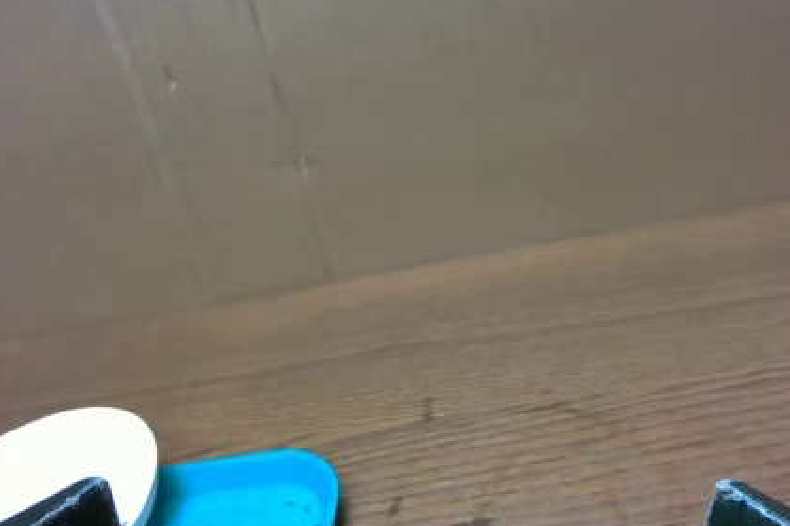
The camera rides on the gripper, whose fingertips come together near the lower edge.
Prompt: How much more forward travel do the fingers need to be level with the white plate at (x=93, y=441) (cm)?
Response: Roughly 26.4 cm.

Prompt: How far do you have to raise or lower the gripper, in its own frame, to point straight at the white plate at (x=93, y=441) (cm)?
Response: Go 20.0 cm down.

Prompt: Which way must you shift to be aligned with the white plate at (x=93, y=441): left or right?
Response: Left, I think.

